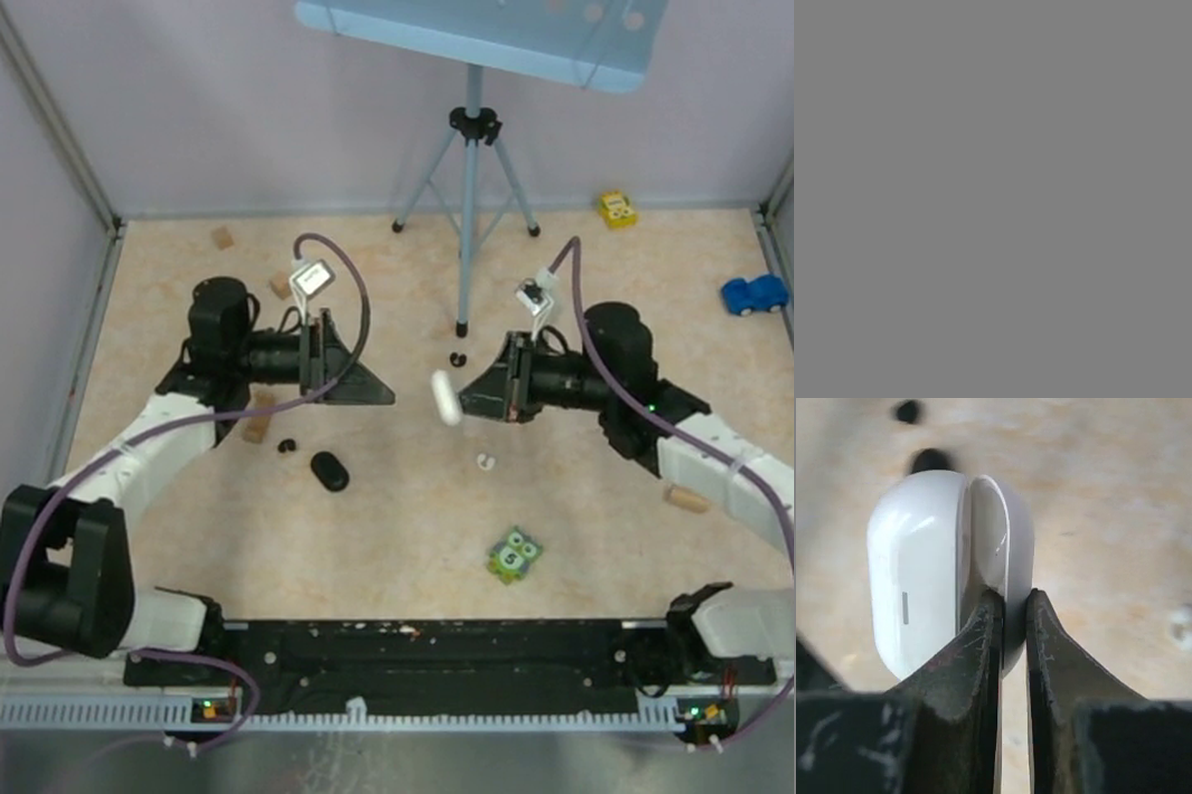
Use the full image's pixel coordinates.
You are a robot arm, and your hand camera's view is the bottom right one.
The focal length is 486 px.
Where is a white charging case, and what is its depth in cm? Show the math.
Position in the image: (930, 564)
Opposite edges: (869, 578), (1032, 566)
Span in the image = √((1032 - 869)² + (578 - 566)²) = 163 px
Physical span ≈ 4.6 cm
Depth = focal length · physical span / span in the image = 486 · 4.6 / 163 = 13.7 cm
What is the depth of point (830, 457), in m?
0.478
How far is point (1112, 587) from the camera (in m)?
0.327
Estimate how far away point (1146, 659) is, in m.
0.312
